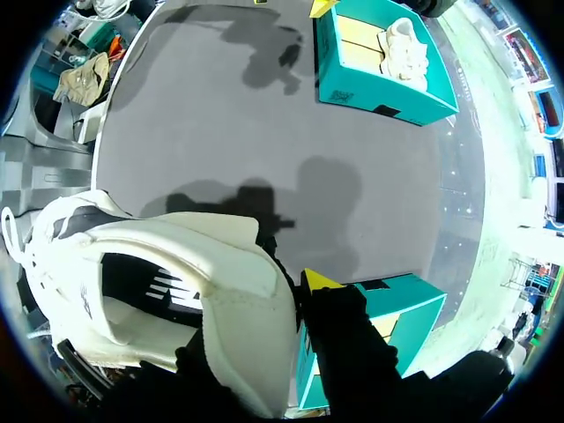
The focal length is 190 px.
Looking at the surface at <445, 191> and the surface at <417, 70>, the camera sits closer to the surface at <417, 70>.
Along the camera's viewing axis, the surface at <384, 211> is 37.7 centimeters out.
The distance between the lens and the surface at <423, 244> is 39.1 centimeters.
